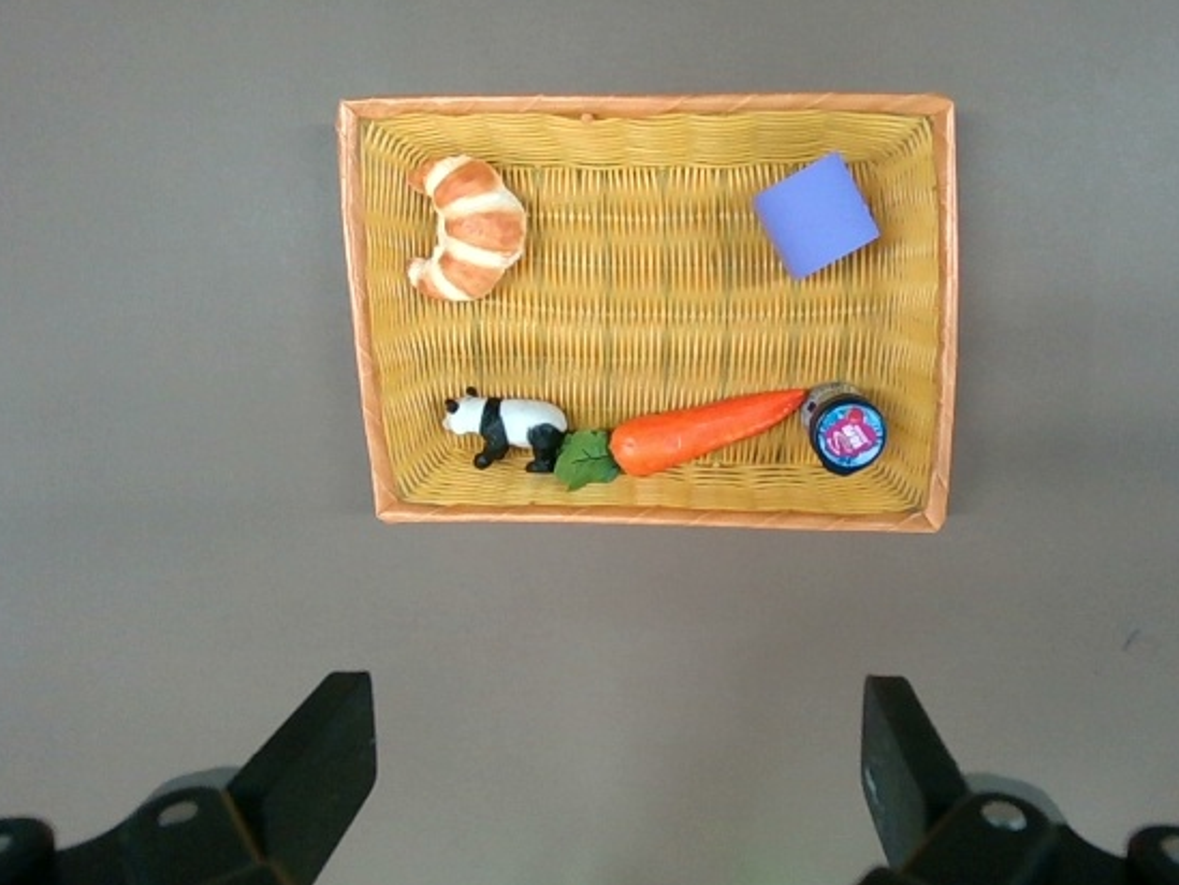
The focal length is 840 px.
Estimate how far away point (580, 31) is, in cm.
57.4
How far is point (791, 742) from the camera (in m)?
0.67
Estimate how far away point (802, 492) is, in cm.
59.1
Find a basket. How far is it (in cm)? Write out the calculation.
Position in the image: (651, 299)
Opposite edges: (353, 312), (954, 312)
Size in the image = 954 - 353 = 601 px
Actual size: about 39.9 cm
Distance from the camera = focal length * actual size / size in the image = 840 * 39.9 / 601 = 55.8 cm
